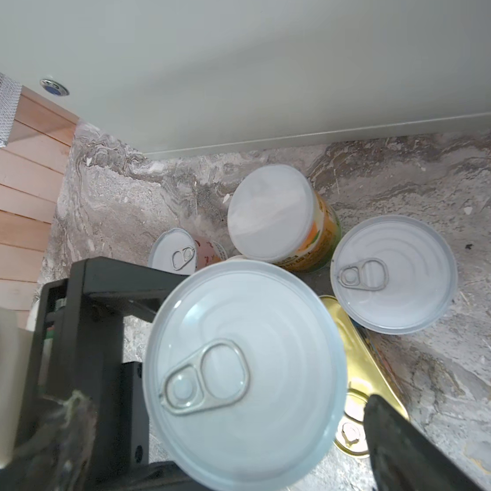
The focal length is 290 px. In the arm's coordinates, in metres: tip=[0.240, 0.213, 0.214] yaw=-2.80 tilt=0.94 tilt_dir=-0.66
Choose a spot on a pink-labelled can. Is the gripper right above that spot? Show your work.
Pink-labelled can: pixel (183, 252)
Going straight down, the gripper lands at: (243, 404)
Error right in the picture ≈ -0.154 m
Error up in the picture ≈ 0.102 m
Picture right, in the arm's axes = (cos(yaw), sin(yaw)) = (cos(-2.80), sin(-2.80)) = (-0.942, -0.335)
Picture up, in the arm's axes = (-sin(yaw), cos(yaw)) = (0.335, -0.942)
Move = error right × picture right + error up × picture up = -0.154 × (-0.942, -0.335) + 0.102 × (0.335, -0.942) = (0.179, -0.044) m
New position = tip + move = (0.240, 0.213) + (0.179, -0.044) = (0.419, 0.169) m
Distance to move = √(0.179² + (-0.044)²) = 0.184 m
Lined up (within 0.02 m)? 0.184 ≥ 0.02, so no
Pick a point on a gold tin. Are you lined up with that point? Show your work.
Gold tin: pixel (370, 382)
Going straight down, the gripper lands at: (243, 404)
Error right in the picture ≈ 0.014 m
Error up in the picture ≈ -0.008 m (as if seen from straight overhead; perspective puts the point's pixel above the landing spot)
Picture right, in the arm's axes = (cos(yaw), sin(yaw)) = (cos(-2.80), sin(-2.80)) = (-0.942, -0.335)
Picture up, in the arm's axes = (-sin(yaw), cos(yaw)) = (0.335, -0.942)
Move = error right × picture right + error up × picture up = 0.014 × (-0.942, -0.335) + (-0.008) × (0.335, -0.942) = (-0.016, 0.003) m
New position = tip + move = (0.240, 0.213) + (-0.016, 0.003) = (0.224, 0.216) m
Distance to move = √((-0.016)² + 0.003²) = 0.016 m
Lined up (within 0.02 m)? 0.016 < 0.02, so yes
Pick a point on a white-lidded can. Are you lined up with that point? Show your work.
White-lidded can: pixel (245, 358)
Going straight down, the gripper lands at: (243, 404)
Error right in the picture ≈ 0.000 m
Error up in the picture ≈ 0.015 m
Picture right, in the arm's axes = (cos(yaw), sin(yaw)) = (cos(-2.80), sin(-2.80)) = (-0.942, -0.335)
Picture up, in the arm's axes = (-sin(yaw), cos(yaw)) = (0.335, -0.942)
Move = error right × picture right + error up × picture up = 0.000 × (-0.942, -0.335) + 0.015 × (0.335, -0.942) = (0.005, -0.014) m
New position = tip + move = (0.240, 0.213) + (0.005, -0.014) = (0.245, 0.199) m
Distance to move = √(0.005² + (-0.014)²) = 0.015 m
Lined up (within 0.02 m)? 0.015 < 0.02, so yes
